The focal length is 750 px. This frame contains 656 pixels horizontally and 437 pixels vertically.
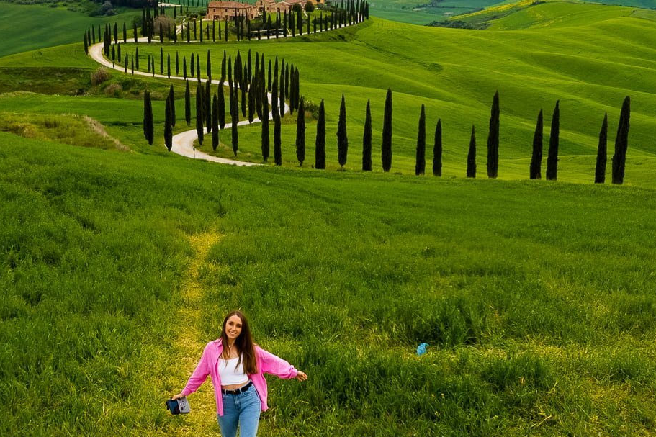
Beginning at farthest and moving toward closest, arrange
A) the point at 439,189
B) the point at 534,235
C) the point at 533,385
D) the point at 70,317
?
1. the point at 439,189
2. the point at 534,235
3. the point at 70,317
4. the point at 533,385

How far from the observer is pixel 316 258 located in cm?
2228

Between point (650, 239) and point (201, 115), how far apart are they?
57.6 meters

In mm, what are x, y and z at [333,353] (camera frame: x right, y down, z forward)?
(92, 2607, 14350)

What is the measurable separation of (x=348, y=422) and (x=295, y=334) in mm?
4260

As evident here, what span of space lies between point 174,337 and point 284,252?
23.6ft

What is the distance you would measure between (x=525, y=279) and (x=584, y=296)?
1.79 metres

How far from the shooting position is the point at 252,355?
10.5m

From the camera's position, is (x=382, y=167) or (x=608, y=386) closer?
(x=608, y=386)

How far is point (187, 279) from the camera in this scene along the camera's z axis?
20.3 meters

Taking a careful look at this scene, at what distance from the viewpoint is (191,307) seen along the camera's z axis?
1821 cm

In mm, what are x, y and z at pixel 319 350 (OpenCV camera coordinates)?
(-172, 2584, 14447)

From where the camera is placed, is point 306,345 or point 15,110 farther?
point 15,110

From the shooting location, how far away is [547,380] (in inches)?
537

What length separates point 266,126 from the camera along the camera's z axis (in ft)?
246

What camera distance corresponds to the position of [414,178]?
2151 inches

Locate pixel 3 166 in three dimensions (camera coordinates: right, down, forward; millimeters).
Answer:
(-12191, -1917, 28073)

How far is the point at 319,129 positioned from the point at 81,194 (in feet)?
155

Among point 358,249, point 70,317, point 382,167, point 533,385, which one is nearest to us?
point 533,385

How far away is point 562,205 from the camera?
1600 inches

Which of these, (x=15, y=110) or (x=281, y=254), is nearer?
(x=281, y=254)

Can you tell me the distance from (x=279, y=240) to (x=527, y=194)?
26.0 metres

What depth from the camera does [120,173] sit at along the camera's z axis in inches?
1252
